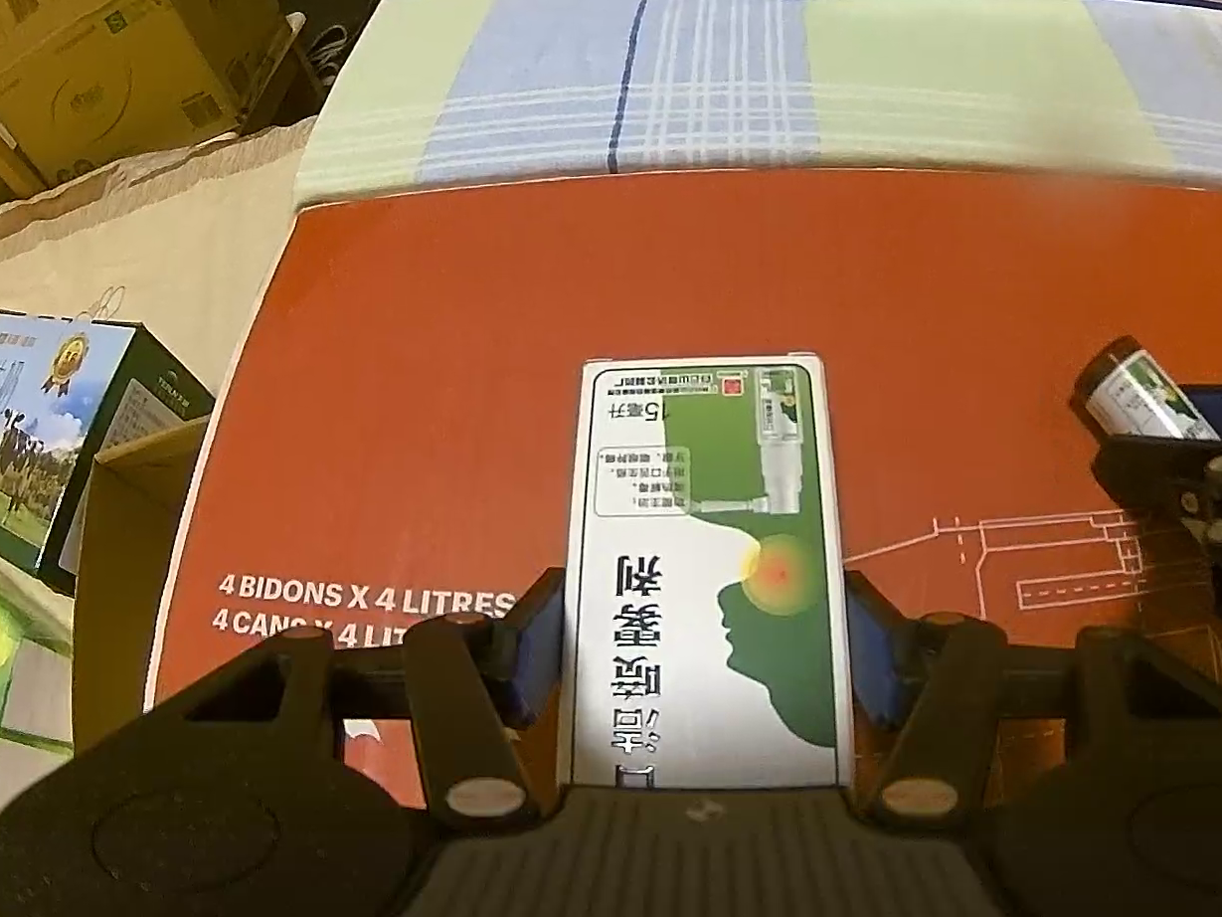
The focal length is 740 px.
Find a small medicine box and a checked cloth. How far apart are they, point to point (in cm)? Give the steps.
Small medicine box: pixel (709, 559), depth: about 13.9 cm
Checked cloth: pixel (624, 23), depth: about 29.0 cm
Gap in the image plane: about 19.7 cm
Depth gap = 29.0 - 13.9 = 15.1 cm
Straight-line distance = sqrt(gap in the image plane^2 + depth gap^2) = sqrt(19.7^2 + 15.1^2) = 24.8 cm
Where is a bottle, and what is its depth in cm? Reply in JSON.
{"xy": [1138, 394], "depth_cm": 16.5}
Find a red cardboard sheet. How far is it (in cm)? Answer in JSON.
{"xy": [924, 291], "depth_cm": 21.5}
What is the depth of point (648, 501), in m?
0.146
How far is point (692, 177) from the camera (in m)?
0.243
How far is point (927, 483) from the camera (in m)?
0.184
